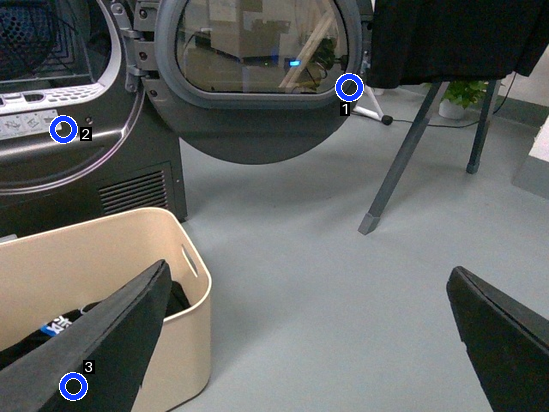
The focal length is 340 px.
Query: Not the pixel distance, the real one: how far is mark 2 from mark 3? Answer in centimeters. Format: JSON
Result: {"result_cm": 78.3}
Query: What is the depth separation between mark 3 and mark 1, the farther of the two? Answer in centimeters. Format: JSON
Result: {"result_cm": 72.5}
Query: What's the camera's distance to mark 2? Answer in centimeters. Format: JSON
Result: {"result_cm": 70.2}
